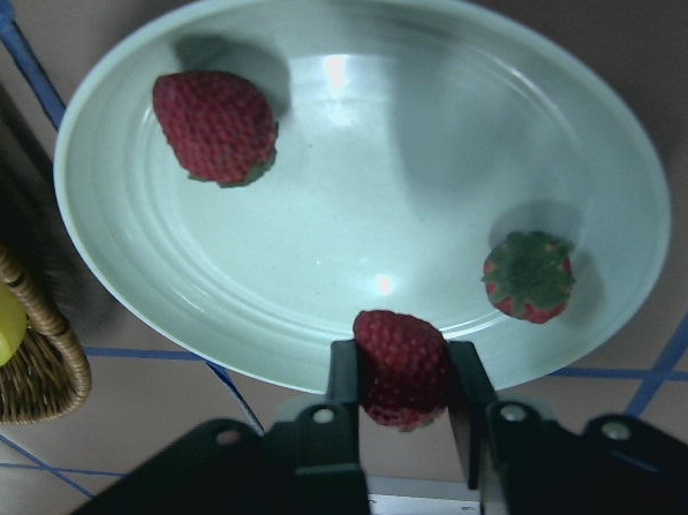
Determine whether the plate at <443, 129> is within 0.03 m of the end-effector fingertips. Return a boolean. False
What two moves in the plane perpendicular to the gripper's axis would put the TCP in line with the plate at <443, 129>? Right 0.011 m / up 0.069 m
